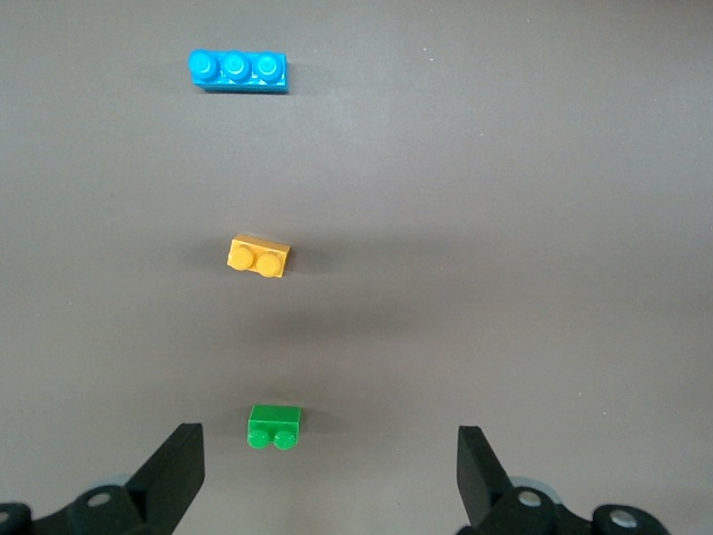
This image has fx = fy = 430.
Q: To pick up the green two-stud brick at column 275, row 426, how wide is it across in cm? Format: JSON
A: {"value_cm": 6.4}
Q: between the blue three-stud brick at column 236, row 69 and the green two-stud brick at column 275, row 426 which is further from camera
Format: JSON
A: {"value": "green two-stud brick"}
Q: How far do you reckon the blue three-stud brick at column 236, row 69 is from the yellow block at column 259, row 256 in cm? Format: JSON
A: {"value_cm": 19.3}
